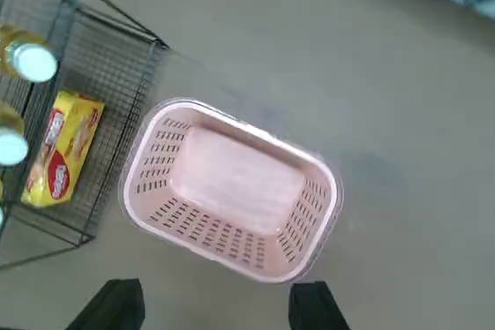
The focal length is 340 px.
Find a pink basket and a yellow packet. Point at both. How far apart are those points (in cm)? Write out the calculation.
Pink basket: pixel (208, 183), depth: about 64.5 cm
Yellow packet: pixel (75, 113), depth: about 56.2 cm
Offset in the image plane: about 24.3 cm
Depth offset = 64.5 - 56.2 = 8.3 cm
Straight-line distance = sqrt(offset in the image plane^2 + depth offset^2) = sqrt(24.3^2 + 8.3^2) = 25.7 cm
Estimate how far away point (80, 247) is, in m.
0.676
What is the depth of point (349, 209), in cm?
64.3
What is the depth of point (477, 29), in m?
0.595
